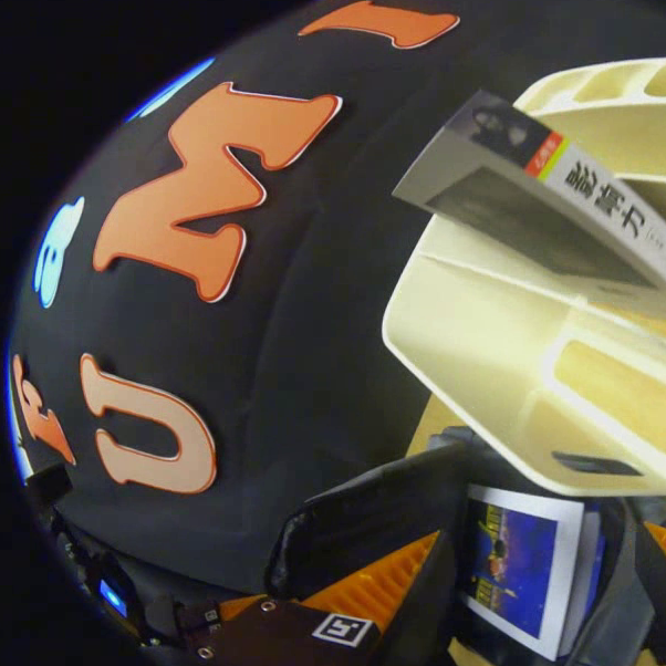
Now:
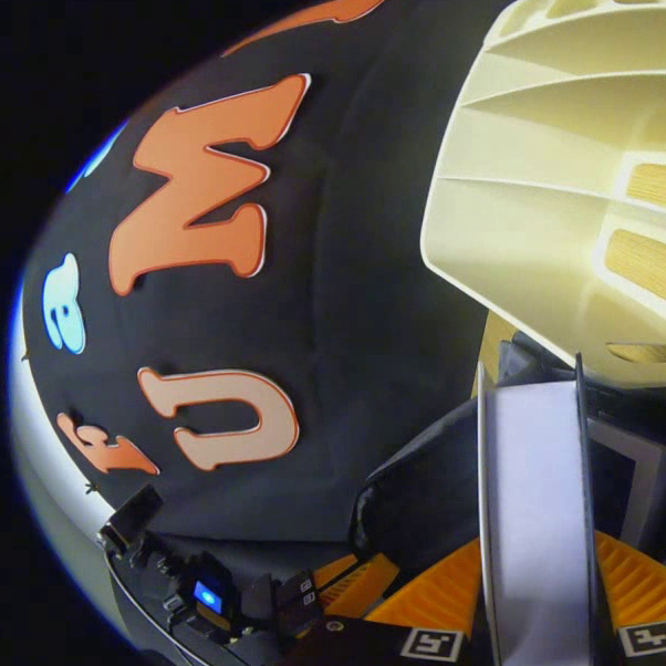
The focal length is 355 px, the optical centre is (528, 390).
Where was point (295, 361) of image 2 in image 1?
[229, 403]
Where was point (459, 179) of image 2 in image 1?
[437, 260]
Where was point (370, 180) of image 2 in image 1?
[351, 239]
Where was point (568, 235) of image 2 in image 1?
[525, 337]
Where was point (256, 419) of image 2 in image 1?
[175, 450]
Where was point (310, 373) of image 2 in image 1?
[240, 420]
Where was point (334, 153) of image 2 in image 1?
[329, 199]
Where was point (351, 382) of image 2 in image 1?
[277, 439]
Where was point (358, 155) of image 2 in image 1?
[349, 209]
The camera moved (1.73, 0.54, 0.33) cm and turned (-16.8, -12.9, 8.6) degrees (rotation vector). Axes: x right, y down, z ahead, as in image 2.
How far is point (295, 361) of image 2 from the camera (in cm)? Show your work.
Same point in image 1: (229, 403)
Lens distortion: too large to triangulate
Depth by eye ≈ 44.9 cm
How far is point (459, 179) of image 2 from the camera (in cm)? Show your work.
Same point in image 1: (437, 260)
Lens distortion: too large to triangulate
Depth by eye ≈ 23.7 cm
